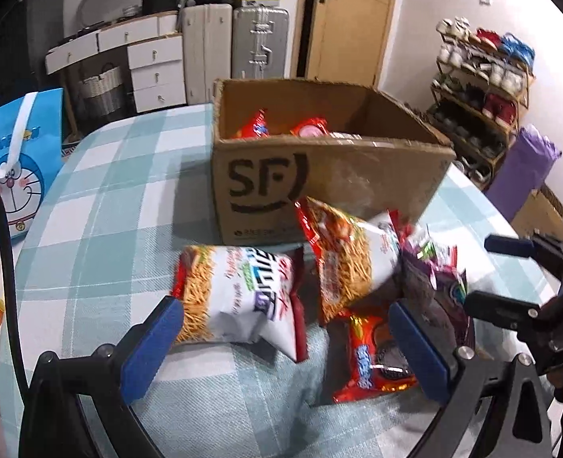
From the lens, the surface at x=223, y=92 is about 30.0 cm away.
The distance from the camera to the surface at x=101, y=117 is 151.5 cm.
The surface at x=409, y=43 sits 189.4 cm from the camera.
